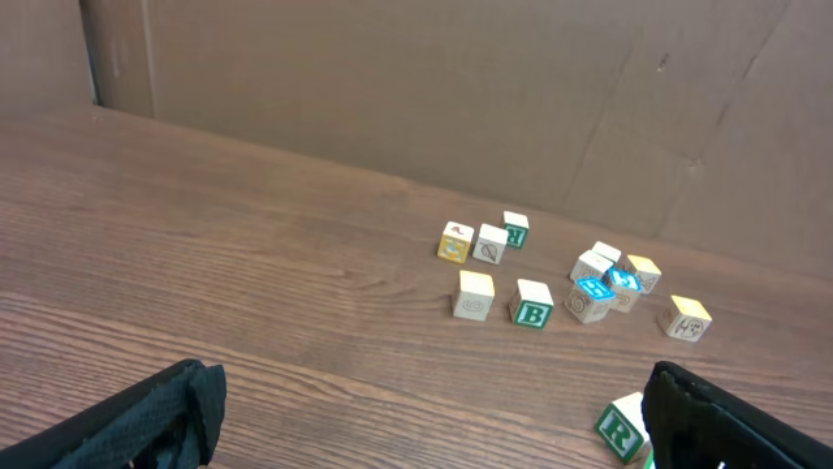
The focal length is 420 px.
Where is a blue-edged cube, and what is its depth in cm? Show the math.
Pixel: (591, 297)
Opposite edges: (579, 319), (600, 280)
Apparent span = sqrt((600 - 579)^2 + (319 - 280)^2) = 44 px
Physical span: about 4.5 cm
Distance = focal length * physical span / apparent span = 420 * 4.5 / 44 = 43.0 cm
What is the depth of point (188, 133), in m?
0.609
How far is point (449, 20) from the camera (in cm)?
54.2
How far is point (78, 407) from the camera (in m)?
0.244
